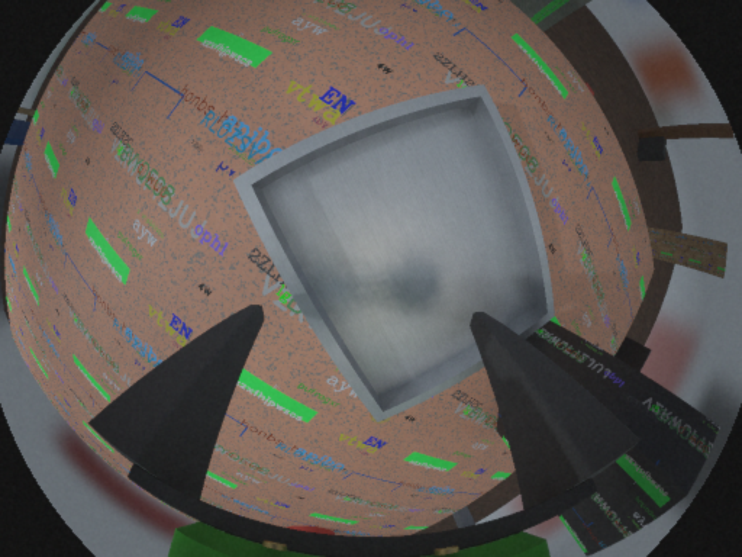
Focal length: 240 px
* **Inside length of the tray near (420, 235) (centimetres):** 16.8
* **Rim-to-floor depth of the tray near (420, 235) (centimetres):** 1.8
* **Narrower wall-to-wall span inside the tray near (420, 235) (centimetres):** 15.0
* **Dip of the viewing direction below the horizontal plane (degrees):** 75
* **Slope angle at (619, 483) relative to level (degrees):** 90
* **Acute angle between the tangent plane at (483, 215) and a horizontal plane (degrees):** 0
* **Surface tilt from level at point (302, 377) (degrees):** 0
